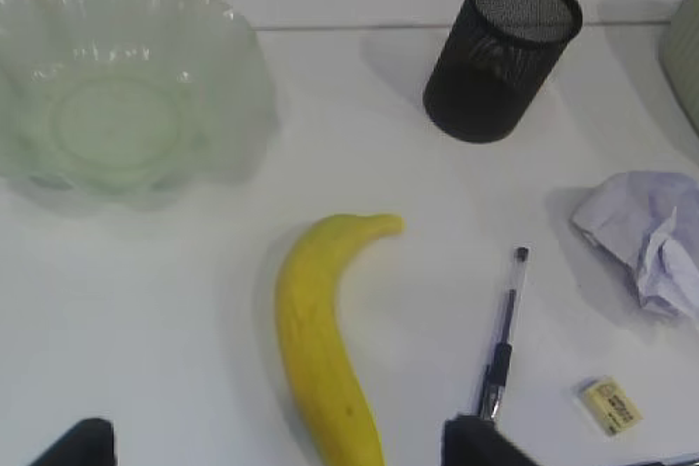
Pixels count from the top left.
**If the photo were rotated 180 degrees, which side would the eraser end up on, right or left?**
Left

**Which way should the wrist shift in the image, left or right, to go from hovering above the banana to hovering above the eraser?**
Right

